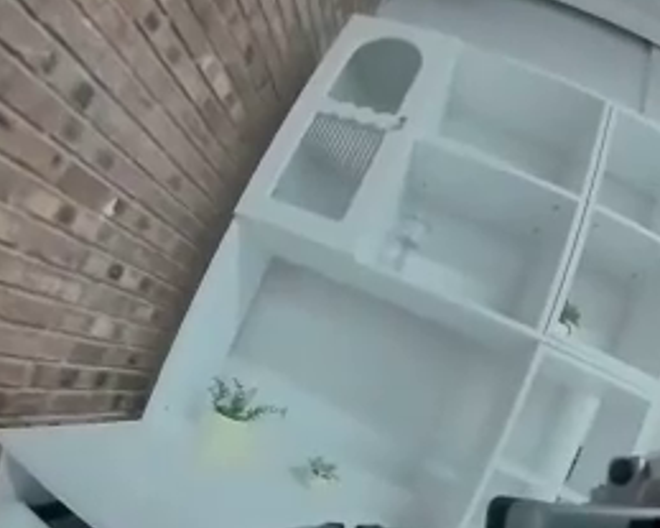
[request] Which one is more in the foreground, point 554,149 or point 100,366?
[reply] point 100,366
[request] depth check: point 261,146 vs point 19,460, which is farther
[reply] point 261,146
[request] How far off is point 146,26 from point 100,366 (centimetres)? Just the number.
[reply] 67.9
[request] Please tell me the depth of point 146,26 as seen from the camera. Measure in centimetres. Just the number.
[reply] 60.7
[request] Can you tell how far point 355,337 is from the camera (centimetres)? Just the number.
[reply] 100.8
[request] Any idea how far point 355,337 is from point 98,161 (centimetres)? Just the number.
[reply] 71.6
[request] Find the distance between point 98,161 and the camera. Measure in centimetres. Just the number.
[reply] 62.6
